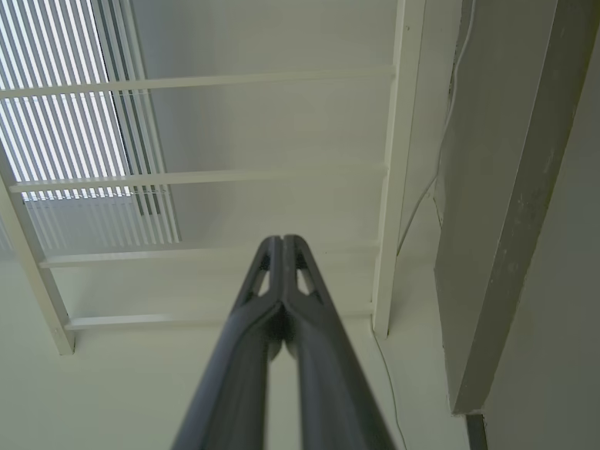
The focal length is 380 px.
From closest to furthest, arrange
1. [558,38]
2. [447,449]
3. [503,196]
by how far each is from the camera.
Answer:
1. [558,38]
2. [503,196]
3. [447,449]

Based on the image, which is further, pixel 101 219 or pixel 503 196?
pixel 101 219

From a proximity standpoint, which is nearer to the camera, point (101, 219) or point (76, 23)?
point (76, 23)

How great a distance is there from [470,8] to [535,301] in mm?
580

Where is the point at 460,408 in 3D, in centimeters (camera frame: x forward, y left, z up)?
(95.6, -39.2, -44.9)

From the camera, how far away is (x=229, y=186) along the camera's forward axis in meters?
1.009

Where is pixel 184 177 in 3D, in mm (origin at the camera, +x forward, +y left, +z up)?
(758, 237, 97)

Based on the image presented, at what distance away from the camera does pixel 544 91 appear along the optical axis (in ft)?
1.913

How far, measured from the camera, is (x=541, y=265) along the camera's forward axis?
28.09 inches

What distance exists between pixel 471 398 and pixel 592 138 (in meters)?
0.657

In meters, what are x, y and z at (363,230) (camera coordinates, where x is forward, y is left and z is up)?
(1.093, -0.180, -0.014)

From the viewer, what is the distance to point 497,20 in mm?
658

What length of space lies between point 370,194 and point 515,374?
0.524m

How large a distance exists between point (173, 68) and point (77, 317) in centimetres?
71.7

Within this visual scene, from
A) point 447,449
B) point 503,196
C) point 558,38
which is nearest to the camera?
point 558,38

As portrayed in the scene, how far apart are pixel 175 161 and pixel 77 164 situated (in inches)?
9.40

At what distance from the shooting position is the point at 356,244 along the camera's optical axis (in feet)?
2.863

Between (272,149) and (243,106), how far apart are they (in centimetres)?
13.2

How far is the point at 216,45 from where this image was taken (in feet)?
2.825

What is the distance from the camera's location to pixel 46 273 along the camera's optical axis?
0.869 m

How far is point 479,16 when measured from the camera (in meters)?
0.712

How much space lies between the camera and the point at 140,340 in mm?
1001

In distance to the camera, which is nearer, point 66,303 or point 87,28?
point 87,28
